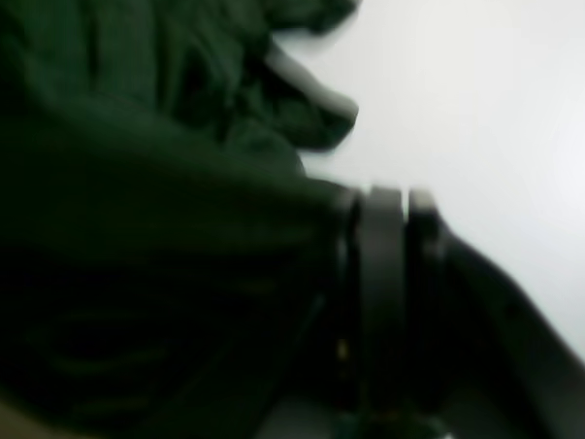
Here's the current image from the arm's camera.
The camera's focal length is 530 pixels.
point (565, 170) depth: 331 mm.
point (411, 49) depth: 365 mm.
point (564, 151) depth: 334 mm.
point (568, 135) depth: 336 mm.
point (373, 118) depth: 355 mm.
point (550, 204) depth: 328 mm.
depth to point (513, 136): 342 mm.
